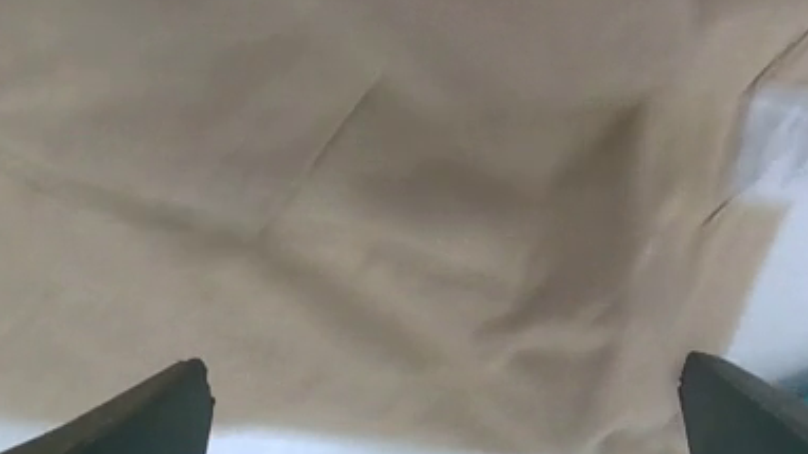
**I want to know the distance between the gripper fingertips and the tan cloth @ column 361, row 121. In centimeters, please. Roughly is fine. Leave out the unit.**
10

